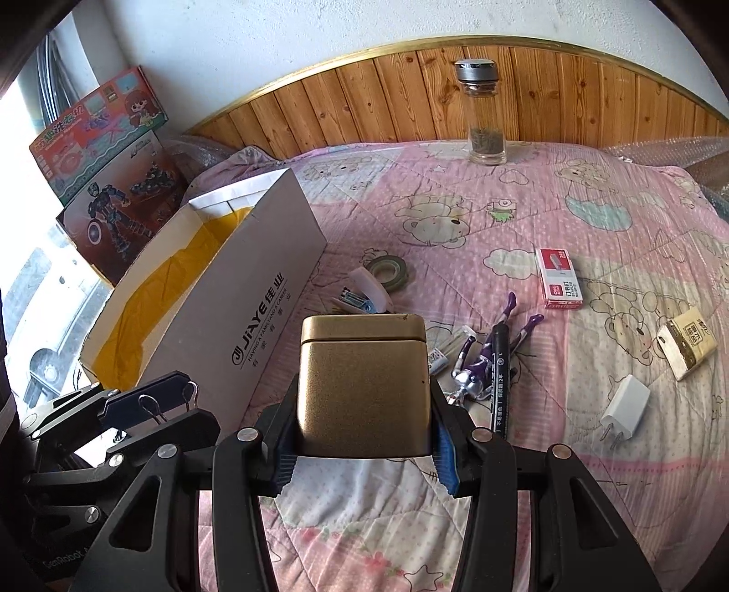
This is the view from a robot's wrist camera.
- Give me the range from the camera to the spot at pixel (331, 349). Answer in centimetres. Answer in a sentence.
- The range from the camera to the spot at pixel (331, 349) is 9.7cm.
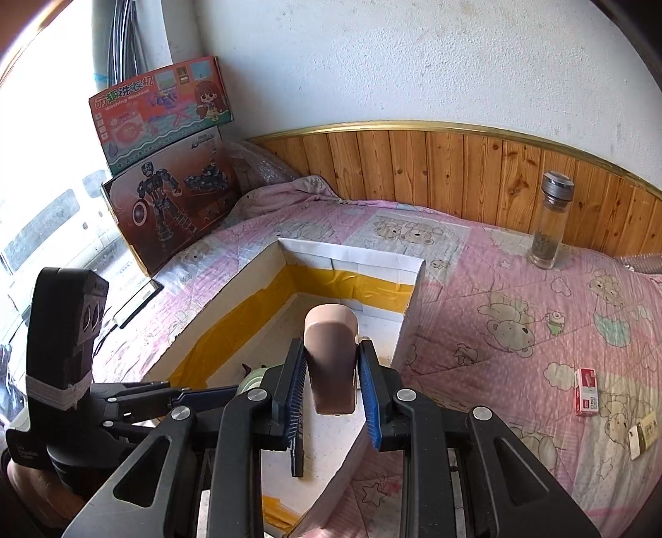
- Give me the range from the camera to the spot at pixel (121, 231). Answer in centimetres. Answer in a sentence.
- The range from the camera to the spot at pixel (121, 231) is 51.6cm.
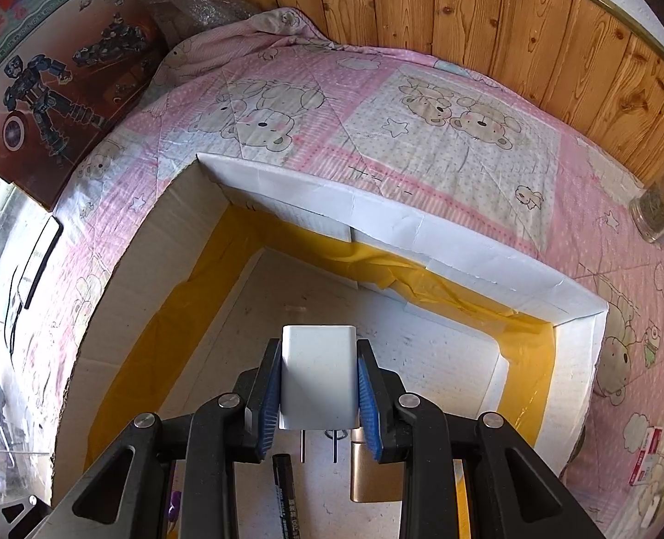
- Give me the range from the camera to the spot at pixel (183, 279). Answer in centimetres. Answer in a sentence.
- The range from the camera to the spot at pixel (183, 279) is 16.0cm.
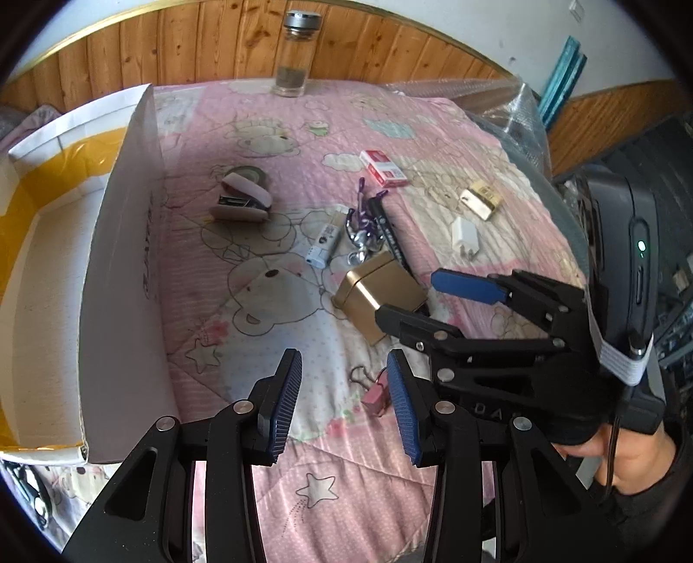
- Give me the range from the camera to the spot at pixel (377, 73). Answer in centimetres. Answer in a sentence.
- The range from the camera to the spot at pixel (377, 73) is 52.4cm.
